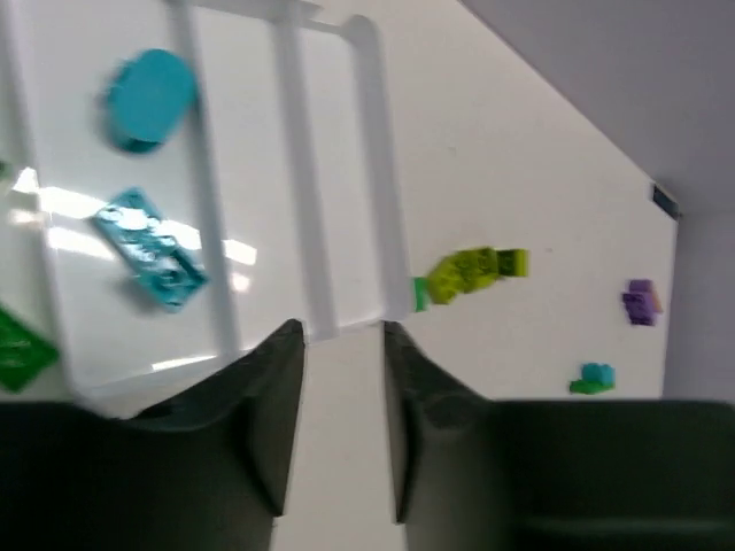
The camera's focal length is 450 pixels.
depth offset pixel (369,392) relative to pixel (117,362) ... 12.3cm
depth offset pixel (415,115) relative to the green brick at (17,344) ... 20.7cm
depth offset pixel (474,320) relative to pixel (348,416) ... 9.9cm
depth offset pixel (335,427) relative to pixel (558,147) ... -21.1cm
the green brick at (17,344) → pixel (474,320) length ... 40.9cm
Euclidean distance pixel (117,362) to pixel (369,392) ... 21.4cm
